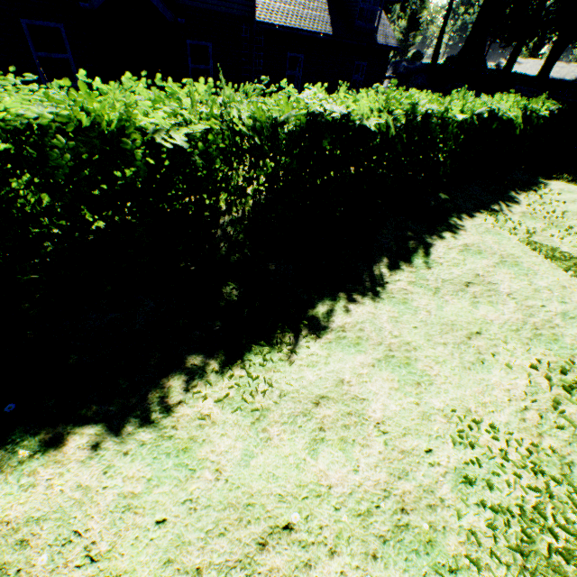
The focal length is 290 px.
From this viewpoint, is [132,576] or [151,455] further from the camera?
[151,455]

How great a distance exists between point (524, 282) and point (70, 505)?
7.37 meters

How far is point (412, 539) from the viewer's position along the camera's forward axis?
250cm

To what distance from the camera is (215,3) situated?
35.9ft

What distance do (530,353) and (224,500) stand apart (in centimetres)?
476

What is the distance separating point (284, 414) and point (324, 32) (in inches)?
695

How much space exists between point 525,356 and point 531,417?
3.91 ft

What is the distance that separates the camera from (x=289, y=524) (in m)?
2.52

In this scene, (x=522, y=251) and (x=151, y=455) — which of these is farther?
(x=522, y=251)

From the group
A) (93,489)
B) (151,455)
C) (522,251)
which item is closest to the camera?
(93,489)

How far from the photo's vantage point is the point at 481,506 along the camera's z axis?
2.71 metres

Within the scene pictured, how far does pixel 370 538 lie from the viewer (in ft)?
8.16

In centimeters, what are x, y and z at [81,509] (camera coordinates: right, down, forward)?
(-167, 179, 233)

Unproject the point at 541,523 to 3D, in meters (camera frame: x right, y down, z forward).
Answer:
(2.29, 2.13, 2.61)

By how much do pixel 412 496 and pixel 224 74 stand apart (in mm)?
15433

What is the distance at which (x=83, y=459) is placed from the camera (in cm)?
260

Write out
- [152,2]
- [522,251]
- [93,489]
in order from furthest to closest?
[152,2] → [522,251] → [93,489]

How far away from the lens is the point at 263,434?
3.12m

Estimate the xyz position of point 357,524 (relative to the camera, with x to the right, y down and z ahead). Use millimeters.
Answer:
(611, 2089, 2557)

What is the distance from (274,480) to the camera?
2.78 metres

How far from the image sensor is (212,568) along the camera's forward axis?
224 cm

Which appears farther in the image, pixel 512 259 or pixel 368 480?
pixel 512 259

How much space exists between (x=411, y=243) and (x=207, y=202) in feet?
15.0
